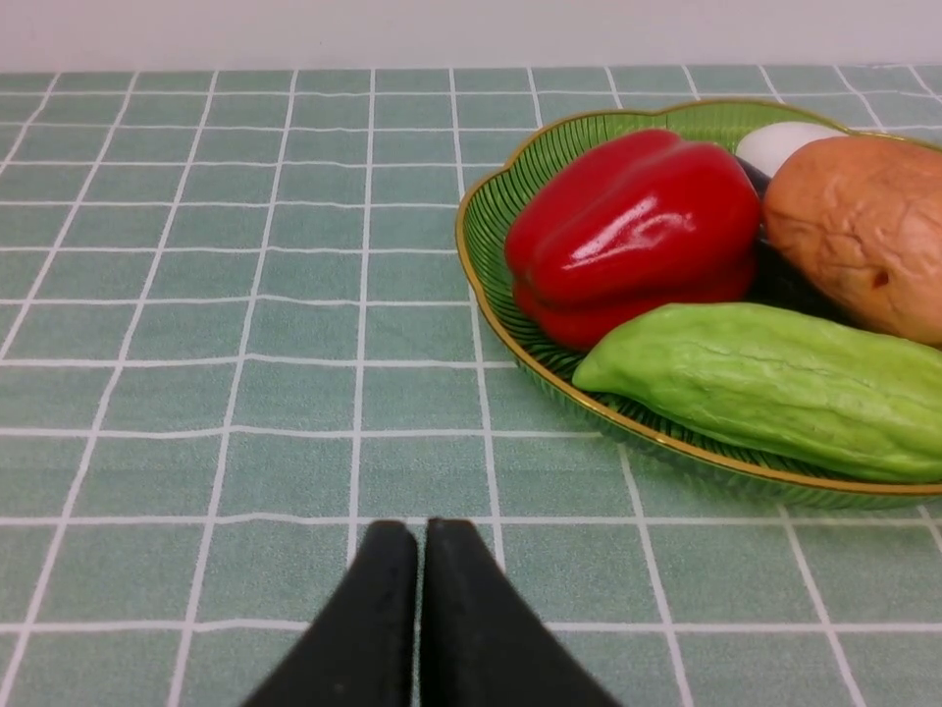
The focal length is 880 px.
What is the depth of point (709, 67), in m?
0.573
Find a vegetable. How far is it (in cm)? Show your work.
Position in the image: (797, 386)
Edge pixels: (767, 452), (804, 315)
Apparent size = √((804 - 767)² + (452 - 315)²) = 142 px
True size ≈ 4.8 cm
Depth = focal length · true size / apparent size = 880 · 4.8 / 142 = 29.7 cm
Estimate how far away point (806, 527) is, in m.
0.297
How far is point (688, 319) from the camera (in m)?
0.304
